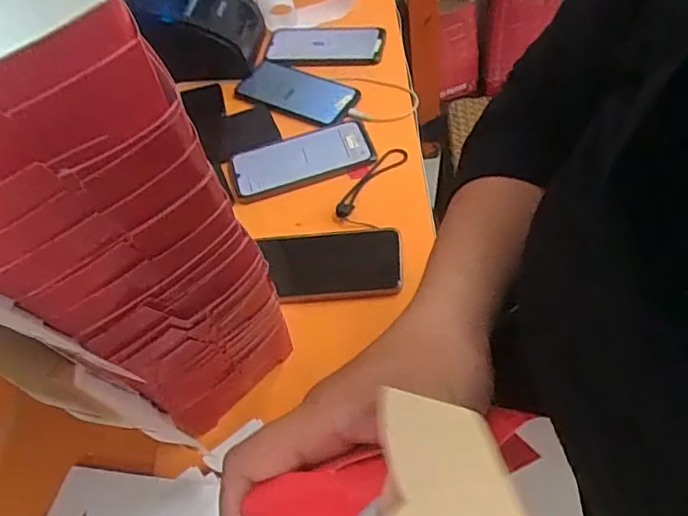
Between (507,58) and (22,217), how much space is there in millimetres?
1533

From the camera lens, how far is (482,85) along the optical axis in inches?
67.27

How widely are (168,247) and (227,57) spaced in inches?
20.68

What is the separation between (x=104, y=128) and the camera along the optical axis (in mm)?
255

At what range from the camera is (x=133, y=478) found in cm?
46.7

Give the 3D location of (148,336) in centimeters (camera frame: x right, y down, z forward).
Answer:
(-11.9, 4.8, 35.7)

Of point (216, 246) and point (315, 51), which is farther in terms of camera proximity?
point (315, 51)

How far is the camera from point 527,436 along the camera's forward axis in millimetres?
222

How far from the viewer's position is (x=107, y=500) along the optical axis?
45.8 centimetres

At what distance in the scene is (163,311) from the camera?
1.160ft

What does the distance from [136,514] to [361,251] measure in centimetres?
31.6

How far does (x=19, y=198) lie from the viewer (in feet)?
0.804

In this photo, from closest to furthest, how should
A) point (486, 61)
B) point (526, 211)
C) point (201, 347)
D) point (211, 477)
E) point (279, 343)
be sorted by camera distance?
point (526, 211) → point (201, 347) → point (211, 477) → point (279, 343) → point (486, 61)

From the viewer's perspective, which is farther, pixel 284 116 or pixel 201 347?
pixel 284 116

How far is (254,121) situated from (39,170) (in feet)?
1.747

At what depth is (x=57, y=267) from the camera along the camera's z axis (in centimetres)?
28.8

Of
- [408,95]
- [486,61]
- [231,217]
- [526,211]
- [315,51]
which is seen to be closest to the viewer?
[526,211]

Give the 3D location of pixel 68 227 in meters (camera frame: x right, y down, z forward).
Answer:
(-0.126, -0.014, 0.273)

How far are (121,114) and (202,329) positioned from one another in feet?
0.574

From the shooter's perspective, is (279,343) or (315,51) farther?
(315,51)

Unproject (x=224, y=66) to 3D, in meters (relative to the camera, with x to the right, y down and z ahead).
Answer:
(-0.163, -0.261, 0.791)

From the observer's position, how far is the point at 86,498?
45.9 centimetres
